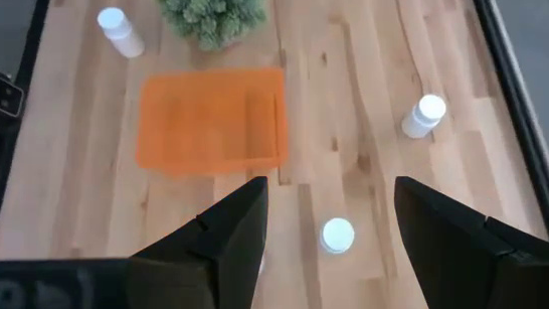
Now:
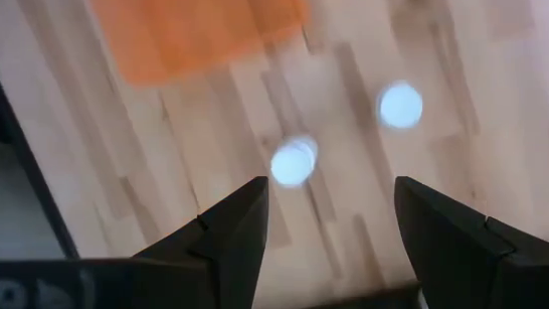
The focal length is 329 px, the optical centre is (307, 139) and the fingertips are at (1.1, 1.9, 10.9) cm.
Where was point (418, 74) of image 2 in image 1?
[356, 220]
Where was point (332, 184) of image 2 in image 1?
[268, 300]
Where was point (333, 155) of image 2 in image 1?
[275, 270]
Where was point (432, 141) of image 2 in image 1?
[360, 279]
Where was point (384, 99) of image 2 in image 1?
[326, 225]
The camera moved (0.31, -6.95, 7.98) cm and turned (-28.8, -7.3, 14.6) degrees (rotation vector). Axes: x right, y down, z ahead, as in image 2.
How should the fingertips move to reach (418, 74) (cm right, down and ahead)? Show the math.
Match in image 1: (356, 220)
Lens distortion: small
With the camera's turn undone = (356, 220) rotated by (28.8, 7.3, -14.6) degrees = (399, 31)
Shift in y = 31 - 74 = -43 px
Pixels from centre = 31 - 139 = -108 px
Depth = (focal length * move down - pixels from centre * move ahead) / shift = (329 * (-6.95) - (-108) * 7.98) / (-43) = (-2286.55 - (-861.84)) / (-43) = -1424.71 / (-43) = 33.1 cm
Right of the camera = (x - centre x) * depth / focal length = (418 - 307) * 33.1 / 329 = 11.2 cm
Down from the camera = (y - centre y) * depth / focal length = (74 - 139) * 33.1 / 329 = -6.5 cm
From the fingertips = (right, down, depth) - fingertips = (11.2, -6.5, 33.1) - (1.1, 1.9, 10.9) = (10.1, -8.4, 22.2) cm
Would closing now pinch that exact spot? no
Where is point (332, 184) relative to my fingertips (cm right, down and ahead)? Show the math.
Match in image 1: (268, 300)
Lens distortion: small
With the camera's turn undone = (268, 300) rotated by (28.8, 7.3, -14.6) degrees = (330, 124)
Shift in y = 124 - 184 = -60 px
Pixels from centre = 124 - 139 = -15 px
Depth = (focal length * move down - pixels from centre * move ahead) / shift = (329 * (-6.95) - (-15) * 7.98) / (-60) = (-2286.55 - (-119.7)) / (-60) = -2166.85 / (-60) = 36.1 cm
Right of the camera = (x - centre x) * depth / focal length = (332 - 307) * 36.1 / 329 = 2.7 cm
Down from the camera = (y - centre y) * depth / focal length = (184 - 139) * 36.1 / 329 = 4.9 cm
From the fingertips = (right, down, depth) - fingertips = (2.7, 4.9, 36.1) - (1.1, 1.9, 10.9) = (1.6, 3.0, 25.2) cm
Would closing now pinch that exact spot? no
